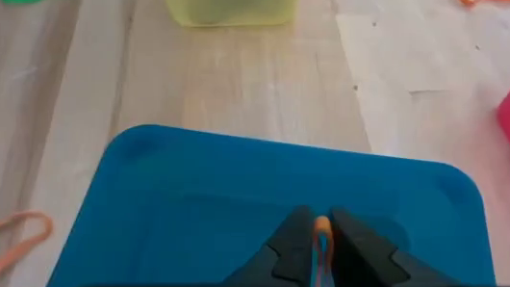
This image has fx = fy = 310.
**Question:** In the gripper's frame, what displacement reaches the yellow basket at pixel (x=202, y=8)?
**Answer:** 89 mm left, then 88 mm up, then 201 mm forward.

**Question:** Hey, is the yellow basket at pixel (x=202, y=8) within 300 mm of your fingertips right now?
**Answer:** Yep.

